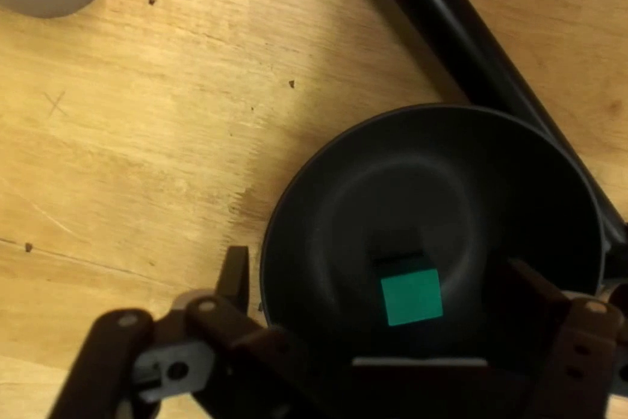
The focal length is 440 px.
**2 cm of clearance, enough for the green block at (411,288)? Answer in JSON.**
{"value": false}

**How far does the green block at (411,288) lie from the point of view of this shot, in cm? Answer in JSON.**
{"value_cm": 25.5}

